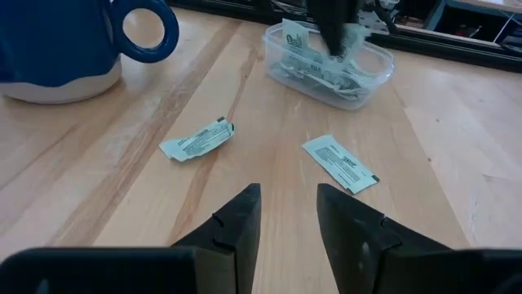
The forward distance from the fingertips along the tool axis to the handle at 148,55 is 18.5 cm.
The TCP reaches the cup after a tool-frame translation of 16.3 cm to the left, 6.3 cm up and 12.1 cm forward.
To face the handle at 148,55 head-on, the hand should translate 12.6 cm to the left and 5.0 cm up.
